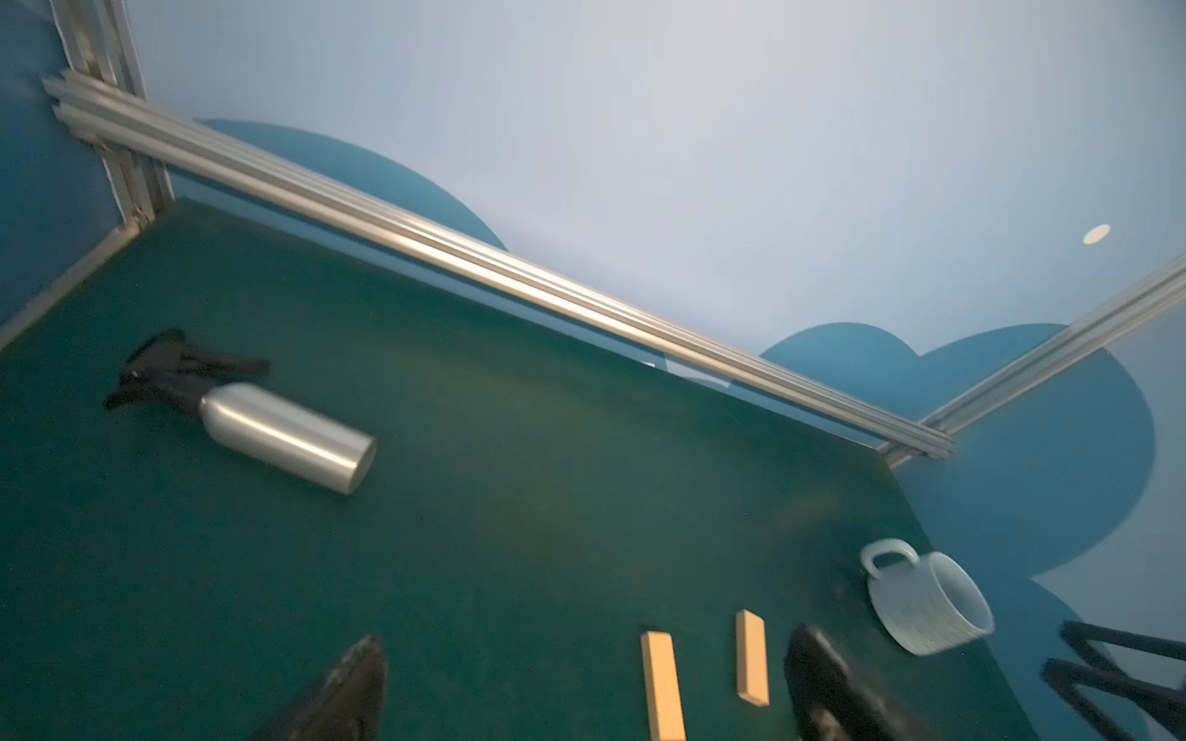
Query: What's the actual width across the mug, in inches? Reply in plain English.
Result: About 5.0 in, judging by the image.
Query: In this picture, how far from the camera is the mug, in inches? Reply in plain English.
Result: The depth is 19.2 in.
